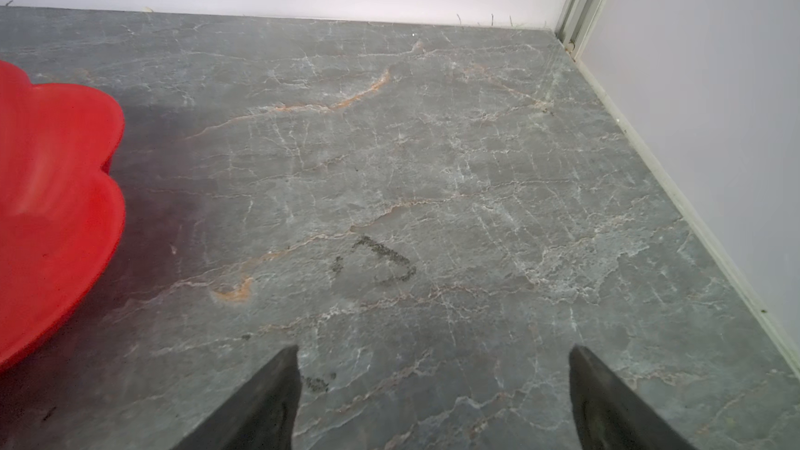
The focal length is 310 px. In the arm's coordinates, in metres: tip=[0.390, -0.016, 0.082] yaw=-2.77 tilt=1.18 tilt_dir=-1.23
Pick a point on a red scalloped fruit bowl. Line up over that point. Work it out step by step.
Red scalloped fruit bowl: at (64, 227)
Going straight down, the gripper lands at: (419, 404)
Offset right in the picture ≈ -0.184 m
Offset up in the picture ≈ 0.068 m
Picture right, in the arm's axes = (cos(yaw), sin(yaw)) = (cos(-2.77), sin(-2.77)) = (-0.932, -0.363)
Picture up, in the arm's axes = (-sin(yaw), cos(yaw)) = (0.363, -0.932)
Move = offset right · picture right + offset up · picture up = -0.184 · (-0.932, -0.363) + 0.068 · (0.363, -0.932) = (0.196, 0.003) m
New position = tip + move = (0.390, -0.016) + (0.196, 0.003) = (0.586, -0.013) m
Length of the move = √(0.196² + 0.003²) = 0.196 m
Lined up before moving (within 0.02 m)? 0.196 ≥ 0.02, so no
